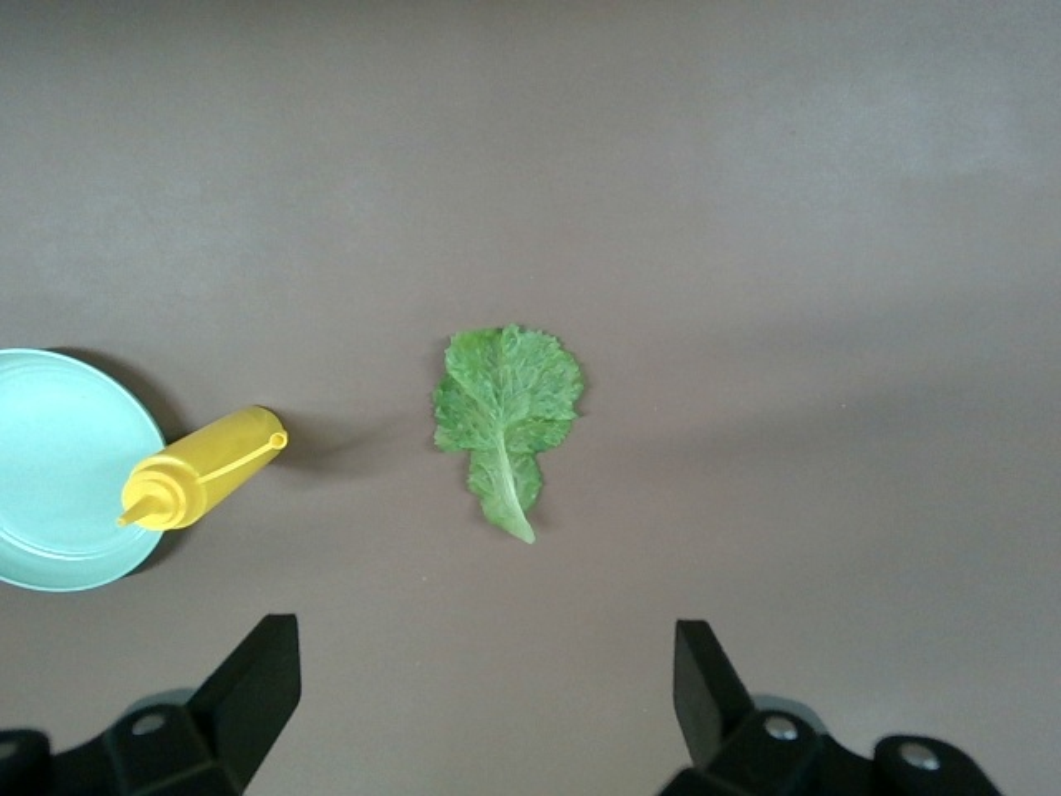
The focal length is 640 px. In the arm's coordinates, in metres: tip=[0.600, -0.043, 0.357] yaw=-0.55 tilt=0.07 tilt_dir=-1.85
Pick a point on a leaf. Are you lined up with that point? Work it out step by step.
Leaf: pixel (509, 388)
Where the gripper would land: (507, 397)
Gap right in the image ≈ 0.002 m
Gap up in the image ≈ 0.007 m
Image right, in the arm's axes = (cos(yaw), sin(yaw)) = (cos(-0.55), sin(-0.55)) = (0.853, -0.523)
Image up, in the arm's axes = (-sin(yaw), cos(yaw)) = (0.523, 0.853)
Move = gap right × image right + gap up × image up = 0.002 × (0.853, -0.523) + 0.007 × (0.523, 0.853) = (0.005, 0.005) m
Goal = tip + move = (0.600, -0.043) + (0.005, 0.005) = (0.605, -0.038) m
Length of the move = √(0.005² + 0.005²) = 0.007 m
Lined up (within 0.02 m)? 0.007 < 0.02, so yes
